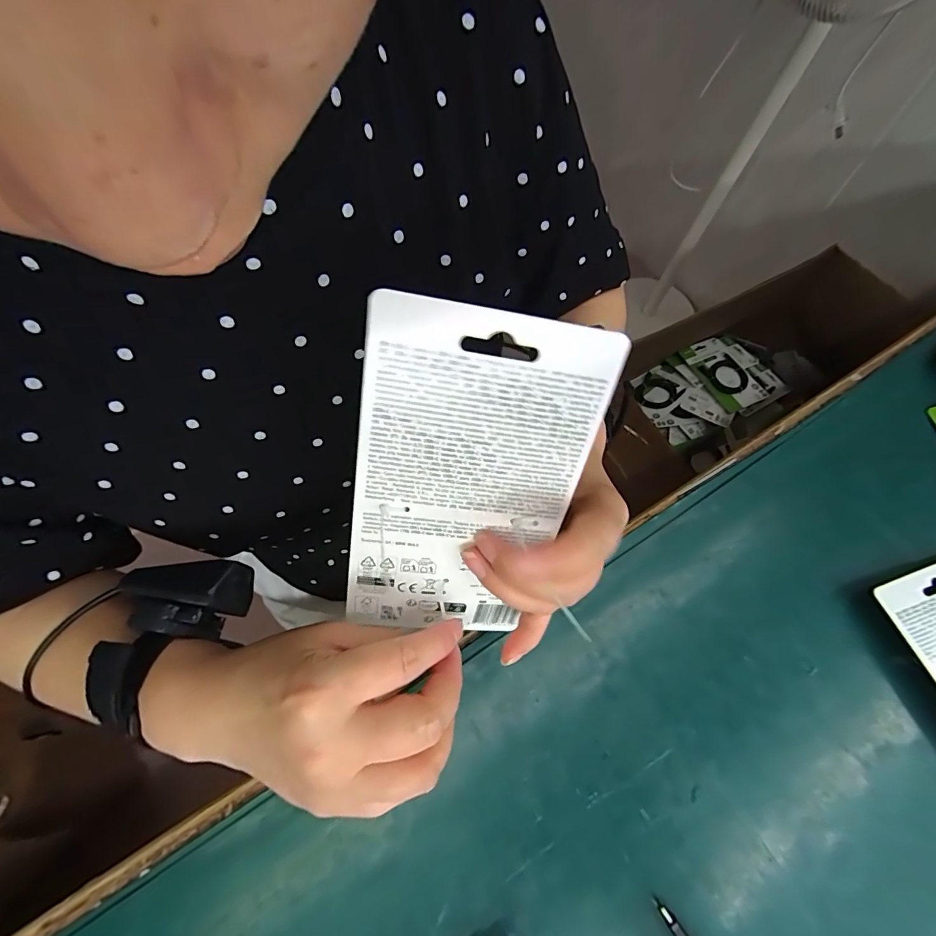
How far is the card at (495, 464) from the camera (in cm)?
20.6
